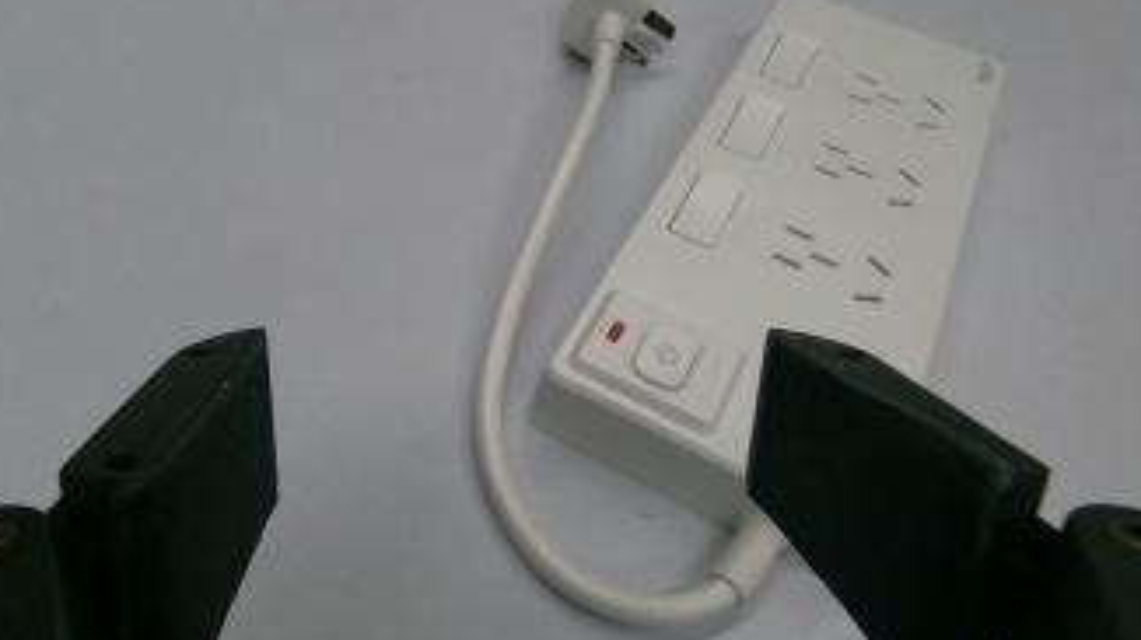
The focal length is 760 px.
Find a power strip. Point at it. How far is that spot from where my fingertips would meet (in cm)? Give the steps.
Where the fingertips would meet: at (533, 388), depth ≈ 11.2 cm
Power strip: at (796, 232), depth ≈ 21.8 cm
Ahead = object depth − fingertip depth = 21.8 − 11.2 = 10.6 cm
Right of the fingertips ≈ 8.5 cm
Down from the fingertips ≈ -4.3 cm
Straight-line distance = √(ahead² + right² + down²) = √(10.6² + 8.5² + (-4.3)²) = 14.3 cm
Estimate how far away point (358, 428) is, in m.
0.202
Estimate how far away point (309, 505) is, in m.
0.189
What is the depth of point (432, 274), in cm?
23.3
